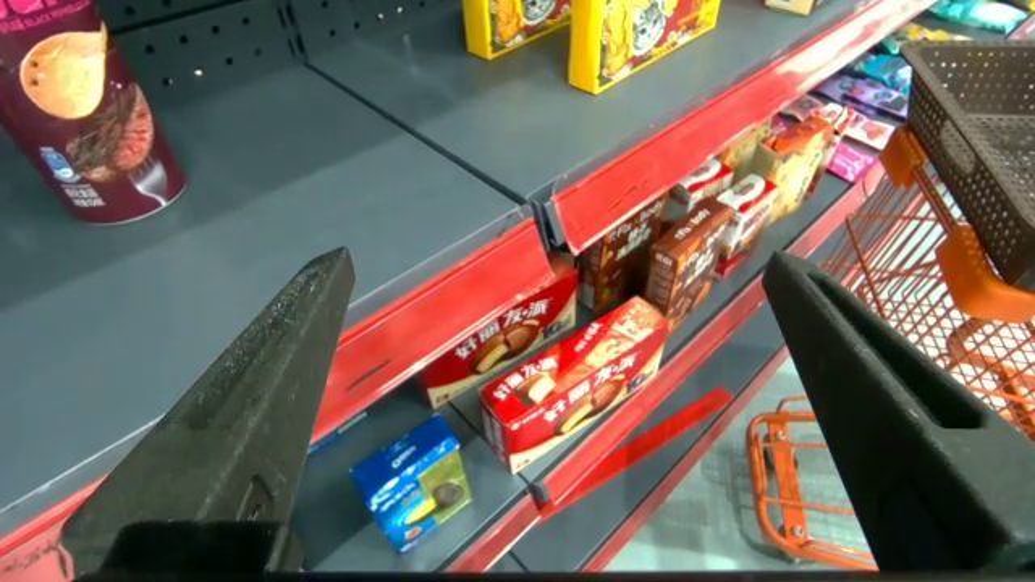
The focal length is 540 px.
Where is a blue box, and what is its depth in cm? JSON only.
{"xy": [411, 477], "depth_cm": 48.4}
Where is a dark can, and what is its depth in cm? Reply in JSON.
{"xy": [76, 120], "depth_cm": 26.2}
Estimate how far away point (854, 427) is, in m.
0.093
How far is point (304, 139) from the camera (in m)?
0.356
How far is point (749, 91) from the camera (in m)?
0.405
